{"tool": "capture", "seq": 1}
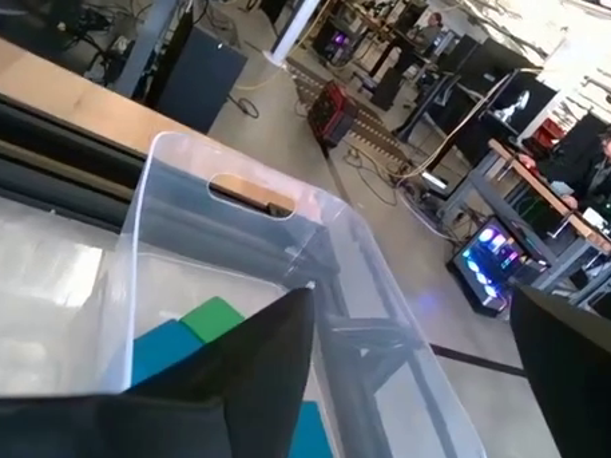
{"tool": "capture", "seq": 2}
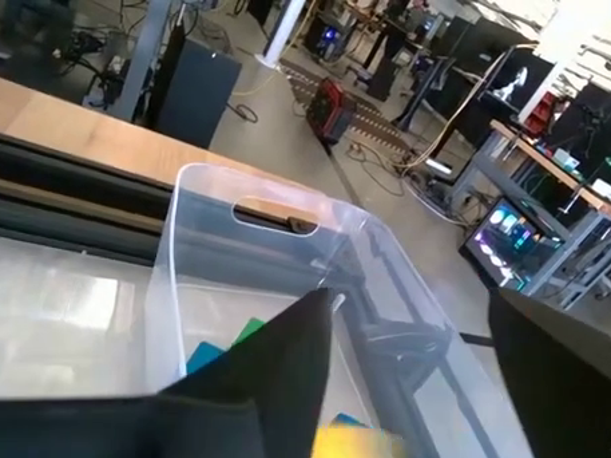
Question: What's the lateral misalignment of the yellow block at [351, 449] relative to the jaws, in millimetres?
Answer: Left by 18 millimetres.

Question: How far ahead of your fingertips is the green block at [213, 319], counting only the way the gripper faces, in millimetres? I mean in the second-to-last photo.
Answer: 87 millimetres.

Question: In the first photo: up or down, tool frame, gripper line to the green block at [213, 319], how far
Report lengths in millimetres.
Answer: Down by 53 millimetres.

